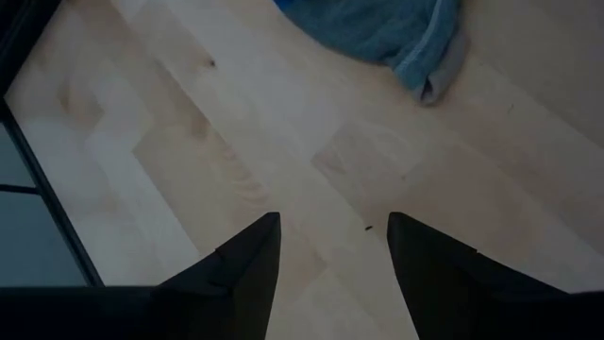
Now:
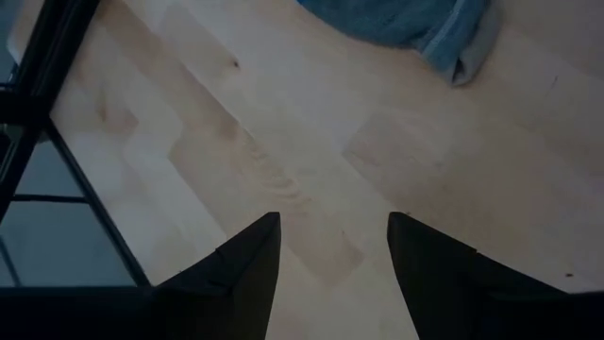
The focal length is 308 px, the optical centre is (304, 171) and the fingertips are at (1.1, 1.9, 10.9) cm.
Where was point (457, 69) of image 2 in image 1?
[425, 90]
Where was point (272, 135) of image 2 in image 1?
[243, 138]
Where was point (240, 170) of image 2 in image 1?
[208, 171]
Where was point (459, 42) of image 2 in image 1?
[428, 65]
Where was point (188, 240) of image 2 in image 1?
[150, 243]
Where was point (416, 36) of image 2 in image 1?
[389, 54]
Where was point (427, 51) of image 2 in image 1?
[398, 70]
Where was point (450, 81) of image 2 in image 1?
[418, 100]
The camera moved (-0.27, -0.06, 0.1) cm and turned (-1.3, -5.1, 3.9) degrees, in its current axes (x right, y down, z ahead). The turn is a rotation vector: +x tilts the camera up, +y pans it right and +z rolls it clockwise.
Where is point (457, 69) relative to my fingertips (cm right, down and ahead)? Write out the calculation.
Same point in image 1: (425, 90)
Lens distortion: small
Without the rotation = (425, 90) rotated by (1.3, 5.1, -3.9) degrees = (452, 70)
Shift in x = 452 - 457 = -5 px, too small to triangulate
Estimated depth ~ 19.4 cm
Right of the camera ~ 9.8 cm
Down from the camera ~ -6.5 cm
Offset = (right, down, depth) - fingertips = (9.8, -6.5, 19.4) - (1.1, 1.9, 10.9) = (8.7, -8.4, 8.5) cm
Would the fingertips close on that exact spot? no
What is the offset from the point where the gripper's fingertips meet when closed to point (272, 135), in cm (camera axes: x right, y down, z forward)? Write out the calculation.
Same point in image 1: (243, 138)
Lens distortion: small
Without the rotation = (243, 138) rotated by (1.3, 5.1, -3.9) degrees = (269, 135)
Shift in x = 269 - 272 = -3 px, too small to triangulate
Estimated depth ~ 26.5 cm
Right of the camera = (x - centre x) * depth / focal length = (272 - 304) * 26.5 / 308 = -2.8 cm
Down from the camera = (y - centre y) * depth / focal length = (135 - 171) * 26.5 / 308 = -3.1 cm
Offset = (right, down, depth) - fingertips = (-2.8, -3.1, 26.5) - (1.1, 1.9, 10.9) = (-3.9, -5.0, 15.6) cm
Would the fingertips close on that exact spot? no
